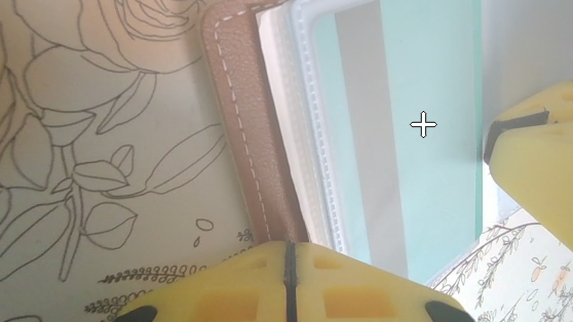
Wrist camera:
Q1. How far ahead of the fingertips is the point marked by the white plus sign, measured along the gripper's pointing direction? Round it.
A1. 2 cm

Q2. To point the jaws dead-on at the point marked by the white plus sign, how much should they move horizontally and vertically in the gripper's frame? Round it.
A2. right 3 cm and up 3 cm

